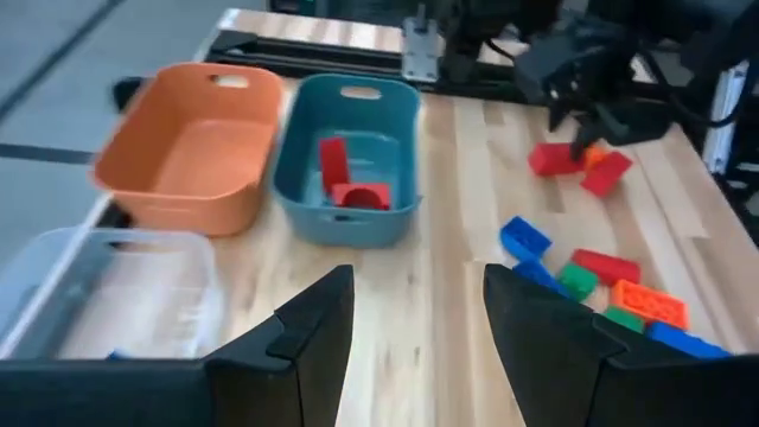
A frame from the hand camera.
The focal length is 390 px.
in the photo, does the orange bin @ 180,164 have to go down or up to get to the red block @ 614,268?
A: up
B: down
B
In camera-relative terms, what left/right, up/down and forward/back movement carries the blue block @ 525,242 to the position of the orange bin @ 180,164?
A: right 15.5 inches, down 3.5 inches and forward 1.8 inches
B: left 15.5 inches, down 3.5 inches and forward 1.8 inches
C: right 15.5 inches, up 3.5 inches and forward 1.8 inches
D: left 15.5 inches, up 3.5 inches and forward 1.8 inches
D
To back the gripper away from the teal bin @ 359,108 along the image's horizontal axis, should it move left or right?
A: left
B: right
B
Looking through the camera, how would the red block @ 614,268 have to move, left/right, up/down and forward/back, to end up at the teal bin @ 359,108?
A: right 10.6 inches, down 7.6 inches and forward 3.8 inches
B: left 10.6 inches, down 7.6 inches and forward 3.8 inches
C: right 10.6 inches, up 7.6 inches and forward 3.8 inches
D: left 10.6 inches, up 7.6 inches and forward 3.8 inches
D
